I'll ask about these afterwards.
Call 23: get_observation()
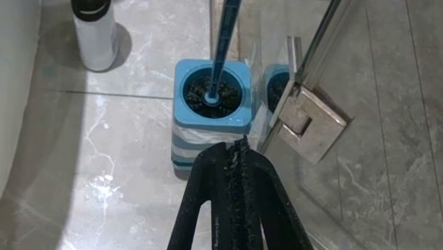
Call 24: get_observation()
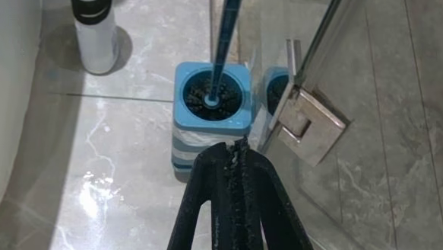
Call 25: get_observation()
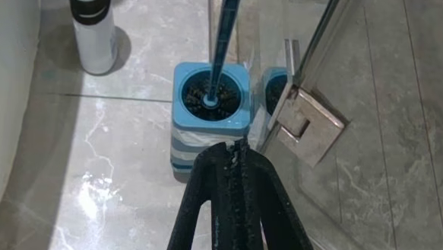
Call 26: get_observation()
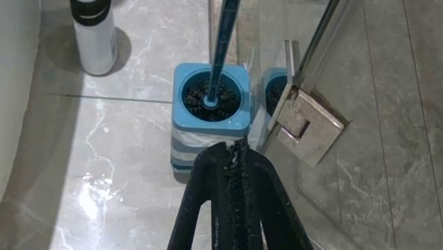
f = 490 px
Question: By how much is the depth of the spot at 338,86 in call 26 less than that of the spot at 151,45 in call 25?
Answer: 43.4 cm

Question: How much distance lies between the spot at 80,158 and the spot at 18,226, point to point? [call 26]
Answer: 14.1 cm

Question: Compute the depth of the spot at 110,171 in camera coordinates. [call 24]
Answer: 75.6 cm

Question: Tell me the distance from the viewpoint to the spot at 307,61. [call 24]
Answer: 44.1 cm

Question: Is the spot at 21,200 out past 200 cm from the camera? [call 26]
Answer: no

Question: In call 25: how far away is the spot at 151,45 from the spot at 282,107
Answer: 43.1 cm

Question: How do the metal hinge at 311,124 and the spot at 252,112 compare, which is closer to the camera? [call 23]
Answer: the metal hinge at 311,124

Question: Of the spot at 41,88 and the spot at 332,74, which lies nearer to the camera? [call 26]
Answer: the spot at 332,74

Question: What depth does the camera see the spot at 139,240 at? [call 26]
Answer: 71.1 cm

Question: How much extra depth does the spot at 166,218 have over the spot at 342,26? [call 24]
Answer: 33.7 cm

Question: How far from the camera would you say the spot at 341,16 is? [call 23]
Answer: 38.8 cm

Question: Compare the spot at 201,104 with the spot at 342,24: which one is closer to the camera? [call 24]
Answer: the spot at 342,24

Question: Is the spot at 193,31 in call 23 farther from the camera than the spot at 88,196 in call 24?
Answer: yes

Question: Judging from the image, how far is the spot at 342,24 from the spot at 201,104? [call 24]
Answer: 28.7 cm

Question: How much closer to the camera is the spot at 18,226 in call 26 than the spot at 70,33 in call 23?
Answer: 16.2 cm

